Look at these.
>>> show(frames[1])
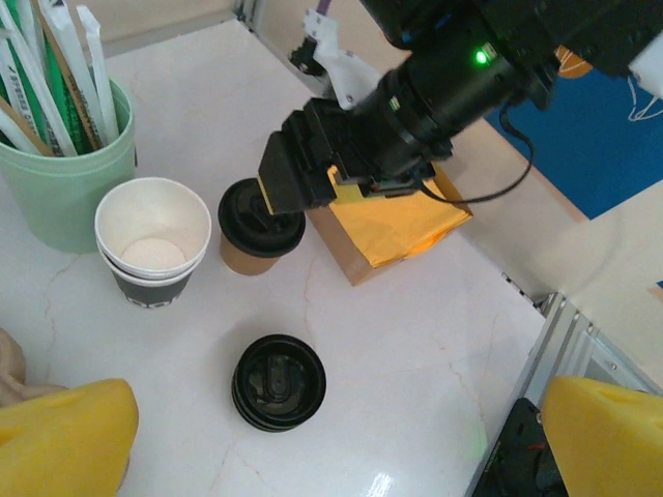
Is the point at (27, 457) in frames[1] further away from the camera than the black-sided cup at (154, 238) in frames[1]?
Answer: Nope.
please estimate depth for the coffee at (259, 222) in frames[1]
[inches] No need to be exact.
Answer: 16
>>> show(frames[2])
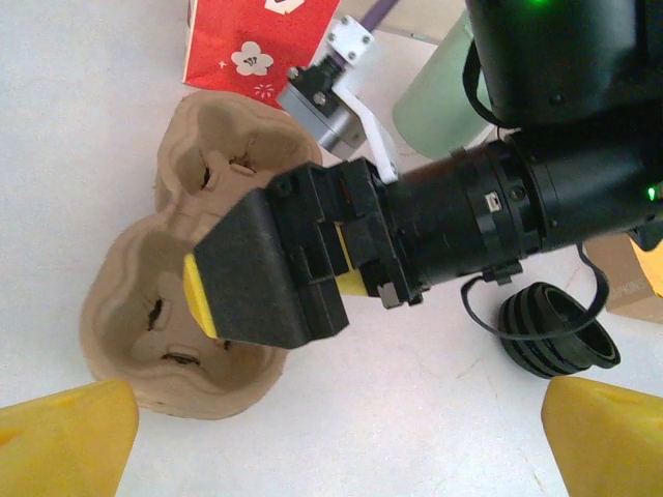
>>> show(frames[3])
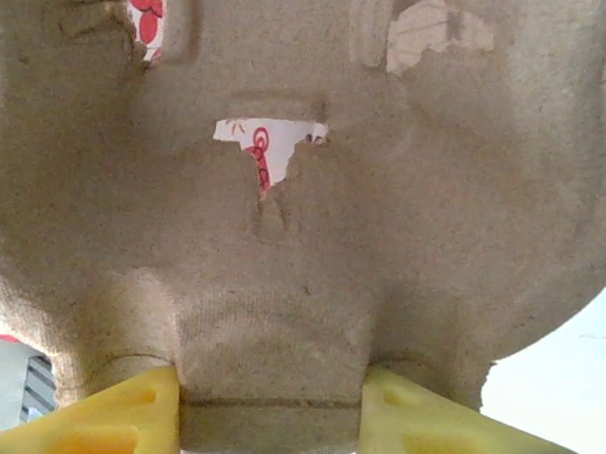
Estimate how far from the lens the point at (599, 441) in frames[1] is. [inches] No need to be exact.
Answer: 3
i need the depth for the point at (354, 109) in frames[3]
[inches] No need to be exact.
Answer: 4
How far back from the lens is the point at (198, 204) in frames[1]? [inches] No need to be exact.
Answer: 14
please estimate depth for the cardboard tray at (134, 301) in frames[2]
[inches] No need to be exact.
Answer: 9
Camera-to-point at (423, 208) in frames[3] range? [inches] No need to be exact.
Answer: 4
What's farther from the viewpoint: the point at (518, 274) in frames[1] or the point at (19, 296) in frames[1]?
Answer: point at (518, 274) in frames[1]
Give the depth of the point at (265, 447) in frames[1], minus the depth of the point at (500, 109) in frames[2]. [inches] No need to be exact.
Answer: 10
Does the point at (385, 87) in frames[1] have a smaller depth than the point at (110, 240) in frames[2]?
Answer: Yep.
